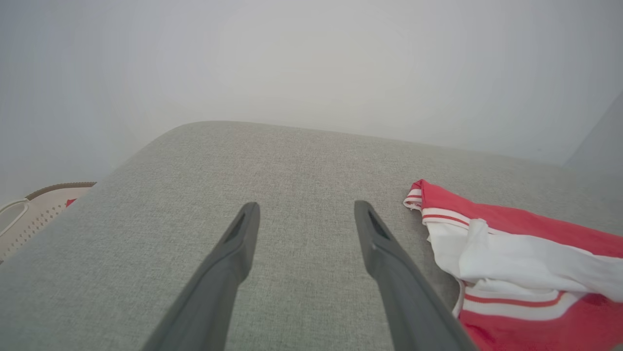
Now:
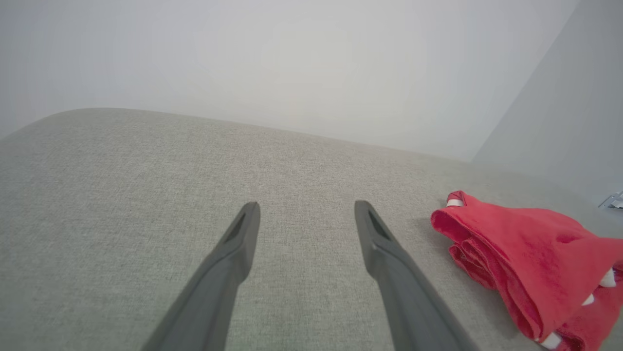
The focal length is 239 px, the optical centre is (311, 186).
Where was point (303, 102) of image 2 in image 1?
[377, 107]
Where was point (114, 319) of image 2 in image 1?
[256, 279]
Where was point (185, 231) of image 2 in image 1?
[297, 217]
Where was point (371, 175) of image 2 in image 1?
[456, 176]
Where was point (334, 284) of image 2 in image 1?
[429, 272]
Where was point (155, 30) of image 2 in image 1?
[250, 53]
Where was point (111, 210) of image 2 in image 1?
[240, 199]
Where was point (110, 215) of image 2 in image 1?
[240, 203]
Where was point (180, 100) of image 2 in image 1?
[266, 111]
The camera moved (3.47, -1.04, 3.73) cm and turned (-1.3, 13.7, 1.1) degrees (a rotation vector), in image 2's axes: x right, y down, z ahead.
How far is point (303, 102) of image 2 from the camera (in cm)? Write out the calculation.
Same point in image 1: (377, 107)
Lens distortion: small
Without the rotation = (377, 107) rotated by (1.3, -13.7, -1.1) degrees = (317, 103)
Shift in x = 317 - 303 = 14 px
Pixels from centre = 317 - 311 = 6 px
Depth = (focal length * move right - pixels from centre * move ahead) / shift = (239 * 3.47 - 6 * 3.73) / 14 = (829.33 - 22.38) / 14 = 806.95 / 14 = 57.6 cm
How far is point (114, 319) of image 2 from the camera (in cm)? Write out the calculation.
Same point in image 1: (256, 279)
Lens distortion: too large to triangulate
Depth by eye ~ 14.2 cm
